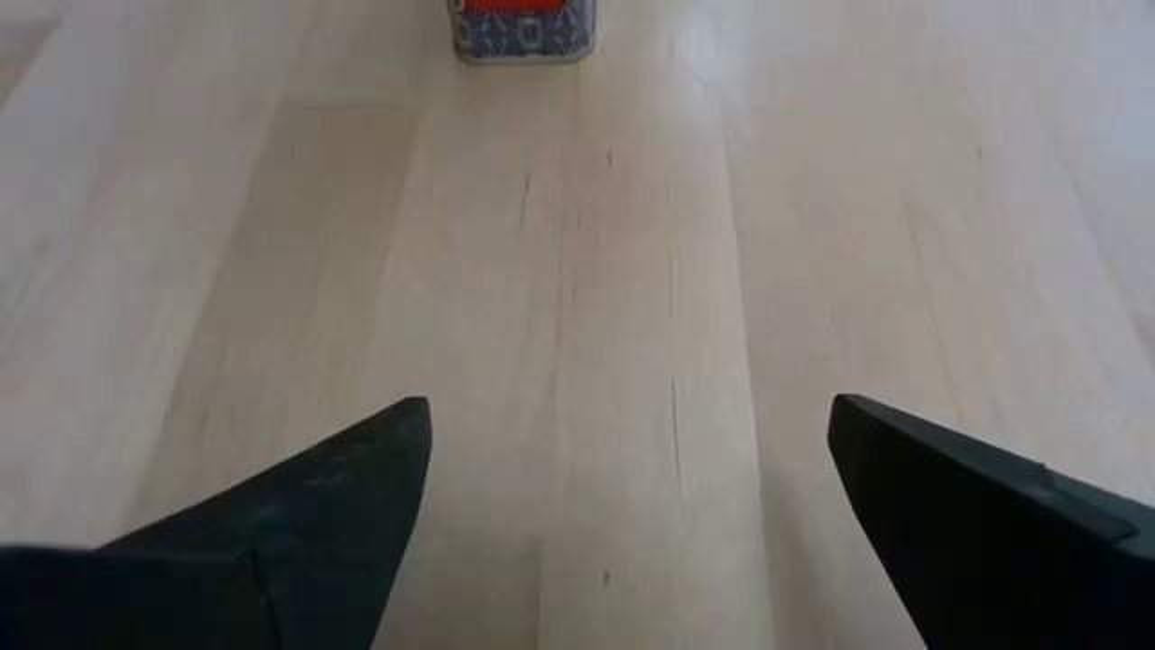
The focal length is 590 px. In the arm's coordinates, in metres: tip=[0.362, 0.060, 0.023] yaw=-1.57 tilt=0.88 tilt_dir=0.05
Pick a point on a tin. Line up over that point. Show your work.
Tin: at (520, 27)
Spot straight below the gripper: (631, 470)
Offset right in the image ≈ -0.030 m
Offset up in the image ≈ 0.136 m
Image right, in the arm's axes = (cos(yaw), sin(yaw)) = (cos(-1.57), sin(-1.57)) = (0.001, -1.000)
Image up, in the arm's axes = (-sin(yaw), cos(yaw)) = (1.000, 0.001)
Move = offset right × image right + offset up × image up = -0.030 × (0.001, -1.000) + 0.136 × (1.000, 0.001) = (0.136, 0.030) m
Goal = tip + move = (0.362, 0.060) + (0.136, 0.030) = (0.498, 0.090) m
Length of the move = √(0.136² + 0.030²) = 0.139 m
Lined up already (within 0.02 m)? 0.139 ≥ 0.02, so no
